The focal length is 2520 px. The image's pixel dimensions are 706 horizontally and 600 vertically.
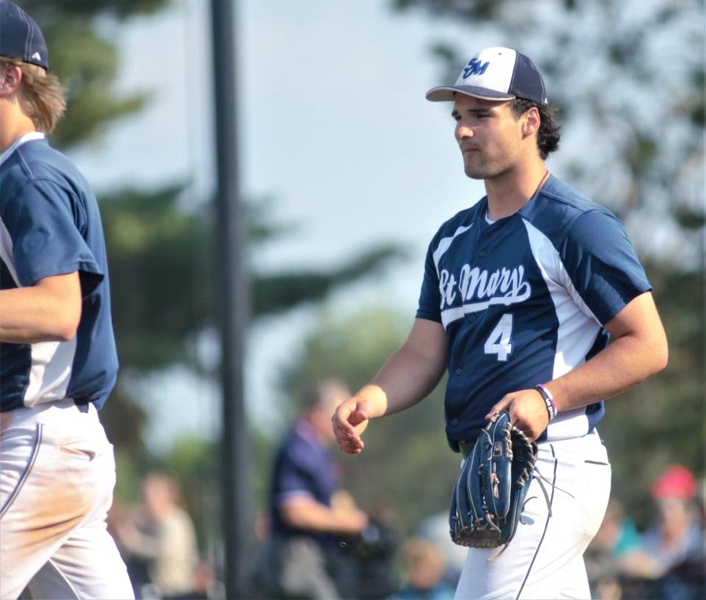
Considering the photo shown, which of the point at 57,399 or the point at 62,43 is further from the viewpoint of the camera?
the point at 62,43

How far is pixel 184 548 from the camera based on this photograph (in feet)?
88.1

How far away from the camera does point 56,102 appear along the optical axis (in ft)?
26.3

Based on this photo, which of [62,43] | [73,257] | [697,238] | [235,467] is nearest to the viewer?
[73,257]

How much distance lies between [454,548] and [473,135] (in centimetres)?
2559

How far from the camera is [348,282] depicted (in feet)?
163

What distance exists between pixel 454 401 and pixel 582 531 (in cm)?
67

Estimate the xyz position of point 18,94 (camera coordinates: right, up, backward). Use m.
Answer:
(-1.04, 0.64, -7.82)

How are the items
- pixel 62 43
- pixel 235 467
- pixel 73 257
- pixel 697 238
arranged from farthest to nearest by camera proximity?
pixel 62 43
pixel 697 238
pixel 235 467
pixel 73 257

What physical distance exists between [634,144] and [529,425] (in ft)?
68.7

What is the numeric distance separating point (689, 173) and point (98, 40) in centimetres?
1975

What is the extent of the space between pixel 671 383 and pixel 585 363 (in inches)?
808

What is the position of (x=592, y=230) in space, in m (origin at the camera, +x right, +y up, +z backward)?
(0.74, 0.21, -7.80)

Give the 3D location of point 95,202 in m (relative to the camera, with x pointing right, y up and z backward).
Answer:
(-0.80, 0.30, -7.80)

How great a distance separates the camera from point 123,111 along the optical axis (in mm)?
47281

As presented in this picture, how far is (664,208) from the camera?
2780 cm

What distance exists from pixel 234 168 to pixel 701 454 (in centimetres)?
1055

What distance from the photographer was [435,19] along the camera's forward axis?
2914cm

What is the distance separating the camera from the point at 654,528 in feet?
77.8

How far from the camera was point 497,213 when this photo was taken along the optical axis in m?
8.45

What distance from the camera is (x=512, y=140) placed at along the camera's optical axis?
831cm

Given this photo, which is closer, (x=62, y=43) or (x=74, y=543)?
(x=74, y=543)
